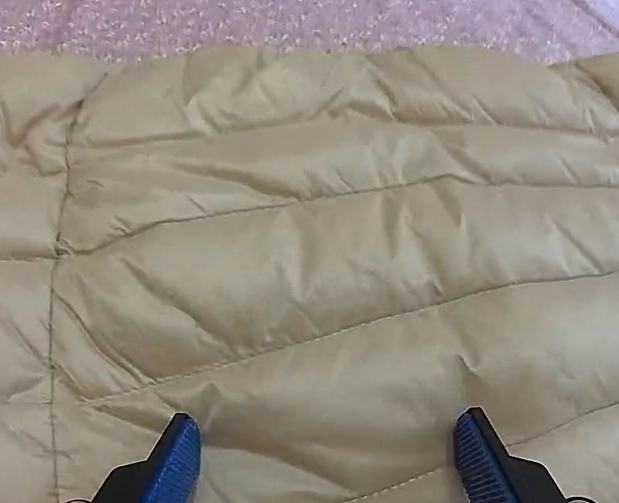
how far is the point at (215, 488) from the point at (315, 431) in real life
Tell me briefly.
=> Just about 0.030 m.
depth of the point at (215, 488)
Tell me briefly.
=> About 0.107 m from the camera.
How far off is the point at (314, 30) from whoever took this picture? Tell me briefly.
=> Roughly 0.325 m from the viewpoint.
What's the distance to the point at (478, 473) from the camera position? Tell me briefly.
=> About 0.093 m from the camera.
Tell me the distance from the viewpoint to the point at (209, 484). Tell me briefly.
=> I'd say 0.108 m.
